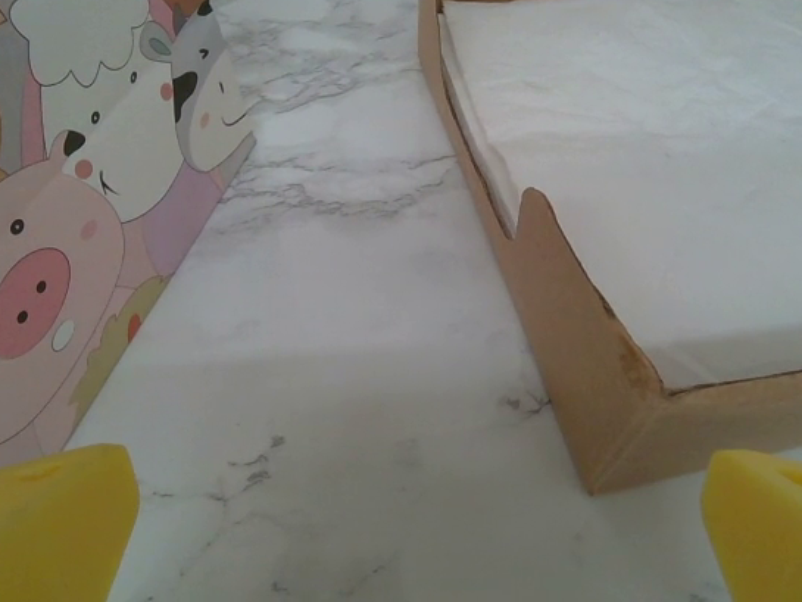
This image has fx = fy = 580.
Q1. The gripper needs to line up with the bag near (100, 131); what side-to-side move does that take?
A1. Left 8.3 centimetres

Q2. Gripper-frame vertical error to the bag near (100, 131)?
A2. Up 3.8 centimetres

Q3. What's the depth of the bag near (100, 131) in this frame?
A3. About 14.9 centimetres

